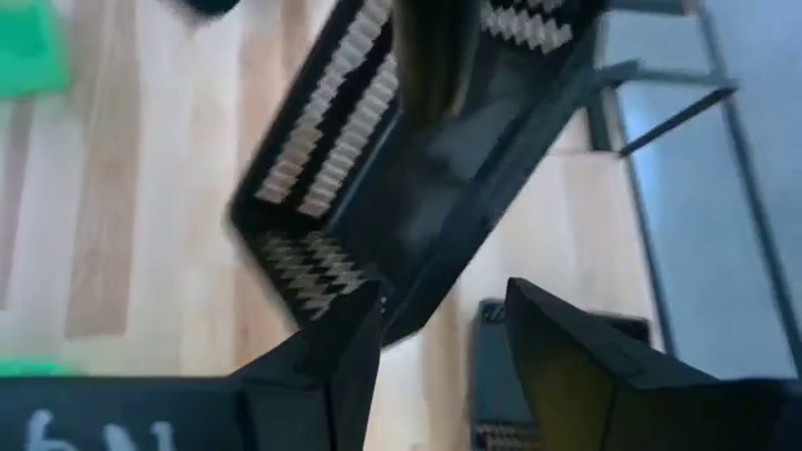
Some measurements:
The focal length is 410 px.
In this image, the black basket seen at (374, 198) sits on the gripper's left.
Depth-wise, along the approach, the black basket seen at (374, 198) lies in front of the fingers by 110 mm.
